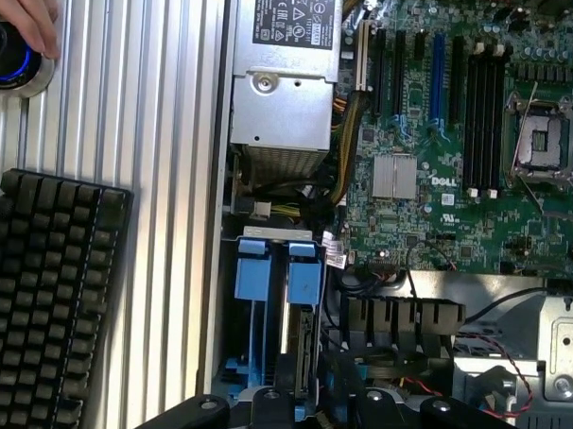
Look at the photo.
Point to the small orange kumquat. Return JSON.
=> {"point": null}
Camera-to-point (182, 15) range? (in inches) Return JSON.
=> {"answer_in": 15.8}
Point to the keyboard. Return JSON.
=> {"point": [50, 314]}
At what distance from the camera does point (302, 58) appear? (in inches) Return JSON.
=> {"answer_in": 9.2}
